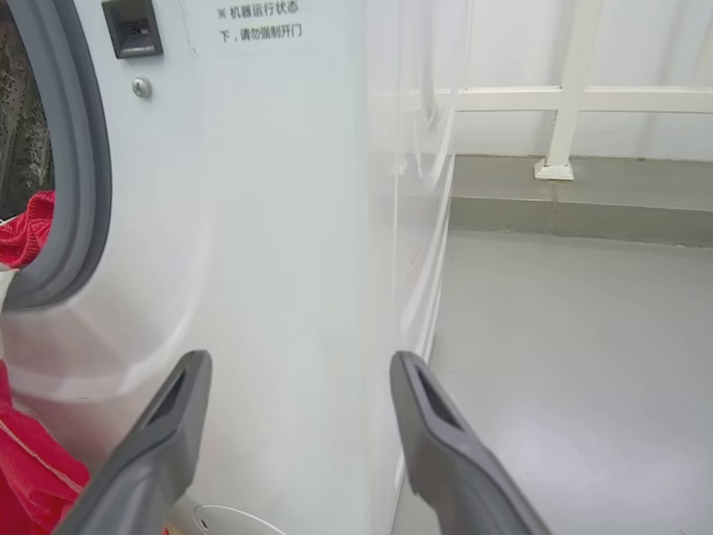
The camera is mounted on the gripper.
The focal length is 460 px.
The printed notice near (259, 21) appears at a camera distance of 14cm.
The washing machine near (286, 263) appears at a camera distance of 19cm.
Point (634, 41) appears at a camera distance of 82cm.
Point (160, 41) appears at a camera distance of 17cm.
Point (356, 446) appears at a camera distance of 24cm.
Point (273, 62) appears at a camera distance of 14cm.
